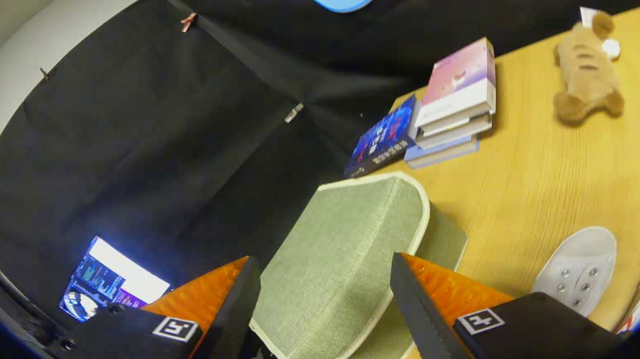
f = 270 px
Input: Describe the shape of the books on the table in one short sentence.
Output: The books are rectangular.
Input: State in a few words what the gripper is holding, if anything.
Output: Nothing clearly held; jaws apart
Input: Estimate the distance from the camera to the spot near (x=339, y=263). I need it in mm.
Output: 282 millimeters
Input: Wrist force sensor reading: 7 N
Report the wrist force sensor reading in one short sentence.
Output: The wrist force sensor reads 7 N.
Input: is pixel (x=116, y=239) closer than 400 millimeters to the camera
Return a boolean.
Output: false
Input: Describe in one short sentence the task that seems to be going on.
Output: The robot seems to be handling or reaching for a green fabric-covered box-like object, though the exact goal is unclear.
